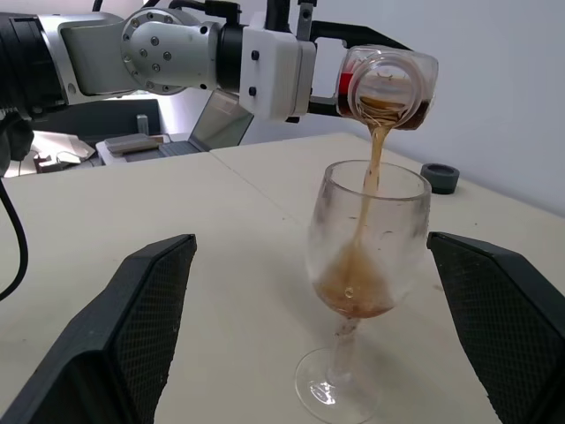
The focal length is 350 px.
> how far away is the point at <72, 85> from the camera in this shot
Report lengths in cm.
23.4 centimetres
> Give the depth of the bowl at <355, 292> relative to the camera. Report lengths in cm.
20.4 centimetres
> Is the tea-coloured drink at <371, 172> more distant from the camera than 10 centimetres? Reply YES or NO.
YES
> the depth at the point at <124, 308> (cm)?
6.3 centimetres
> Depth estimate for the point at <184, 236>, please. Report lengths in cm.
9.6 centimetres
